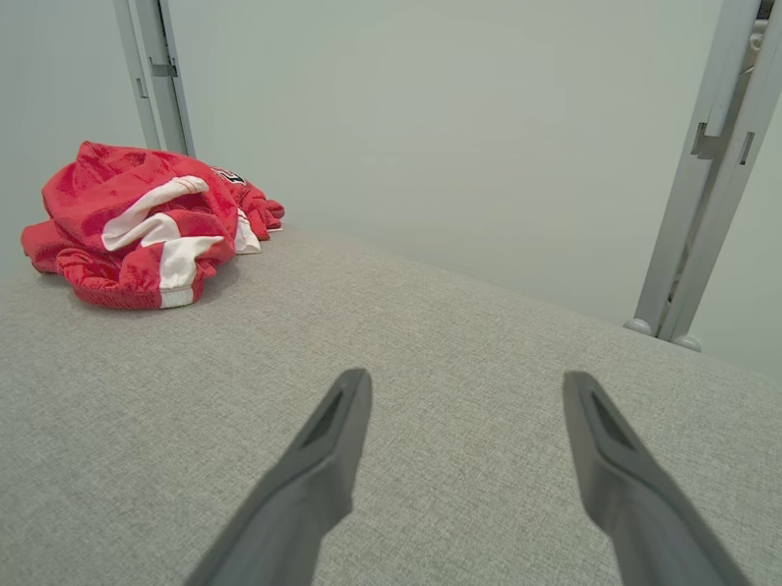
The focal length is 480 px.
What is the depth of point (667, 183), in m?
0.597
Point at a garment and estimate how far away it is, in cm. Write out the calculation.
Position in the image: (150, 224)
Edges: (42, 192), (223, 262)
Apparent size = √((223 − 42)² + (262 − 192)²) = 194 px
Actual size ≈ 16.4 cm
Depth = focal length × actual size / apparent size = 480 × 16.4 / 194 = 40.6 cm
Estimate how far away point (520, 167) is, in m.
0.683
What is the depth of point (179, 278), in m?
0.368
